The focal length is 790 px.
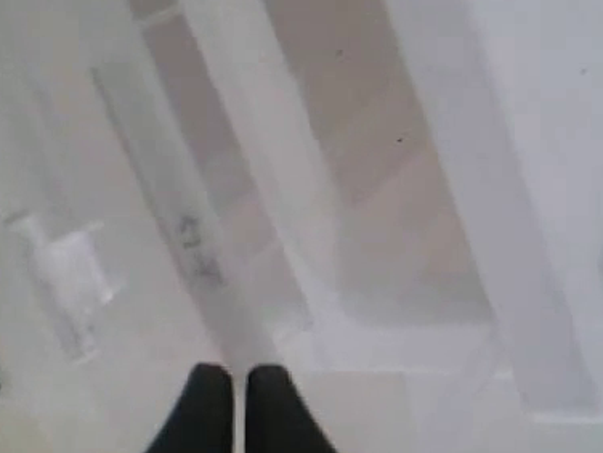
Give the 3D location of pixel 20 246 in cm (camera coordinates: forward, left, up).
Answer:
(31.6, 11.4, -0.8)

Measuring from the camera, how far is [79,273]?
1.056ft

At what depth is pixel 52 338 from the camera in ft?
1.06

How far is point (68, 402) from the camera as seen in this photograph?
325 mm

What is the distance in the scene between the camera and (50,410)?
0.32 metres

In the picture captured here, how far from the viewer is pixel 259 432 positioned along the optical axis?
9.8 centimetres

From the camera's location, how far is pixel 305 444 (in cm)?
9.3

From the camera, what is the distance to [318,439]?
0.303 ft

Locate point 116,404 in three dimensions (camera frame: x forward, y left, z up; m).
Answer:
(0.335, 0.079, -0.076)

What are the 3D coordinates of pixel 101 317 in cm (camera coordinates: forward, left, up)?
(32.6, 8.3, -3.8)

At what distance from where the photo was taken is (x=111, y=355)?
33.0cm

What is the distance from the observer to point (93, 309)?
325mm
